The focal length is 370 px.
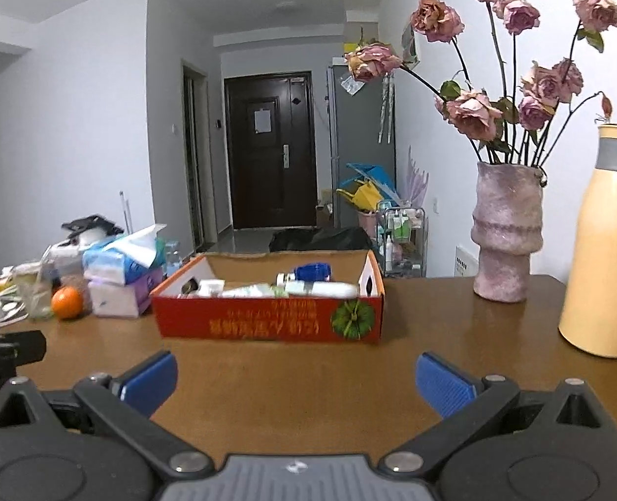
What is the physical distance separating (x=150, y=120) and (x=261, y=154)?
2.216m

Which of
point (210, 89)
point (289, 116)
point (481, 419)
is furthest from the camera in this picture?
point (289, 116)

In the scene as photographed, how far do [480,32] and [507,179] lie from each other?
3.050 ft

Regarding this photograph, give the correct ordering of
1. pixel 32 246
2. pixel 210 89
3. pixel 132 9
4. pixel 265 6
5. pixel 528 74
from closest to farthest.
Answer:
1. pixel 528 74
2. pixel 132 9
3. pixel 32 246
4. pixel 265 6
5. pixel 210 89

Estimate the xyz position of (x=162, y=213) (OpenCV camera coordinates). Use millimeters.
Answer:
(-1255, -330, 2991)

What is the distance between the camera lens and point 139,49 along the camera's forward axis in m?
2.439

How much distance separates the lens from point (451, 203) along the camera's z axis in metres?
1.664

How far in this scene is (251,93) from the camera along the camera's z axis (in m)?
4.590

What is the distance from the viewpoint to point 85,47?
2408 mm

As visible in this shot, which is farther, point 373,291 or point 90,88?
point 90,88

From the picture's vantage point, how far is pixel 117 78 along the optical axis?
2493 millimetres

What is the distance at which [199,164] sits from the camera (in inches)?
158.56

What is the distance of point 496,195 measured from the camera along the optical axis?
0.549 meters

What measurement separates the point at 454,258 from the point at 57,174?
10.497ft

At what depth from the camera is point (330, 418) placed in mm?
340

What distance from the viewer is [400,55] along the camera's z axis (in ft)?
7.960

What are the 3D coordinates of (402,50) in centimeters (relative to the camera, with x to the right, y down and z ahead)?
(69.1, -147.6, 235.0)

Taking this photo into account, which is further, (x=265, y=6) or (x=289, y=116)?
(x=289, y=116)

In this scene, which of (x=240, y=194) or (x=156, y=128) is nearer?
(x=156, y=128)

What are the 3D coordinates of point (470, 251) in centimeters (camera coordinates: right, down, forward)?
(68.1, 0.0, 143.3)

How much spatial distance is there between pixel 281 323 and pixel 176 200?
122.00 inches

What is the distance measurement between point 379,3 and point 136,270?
142.85 inches

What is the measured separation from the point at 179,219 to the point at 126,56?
1.628 meters
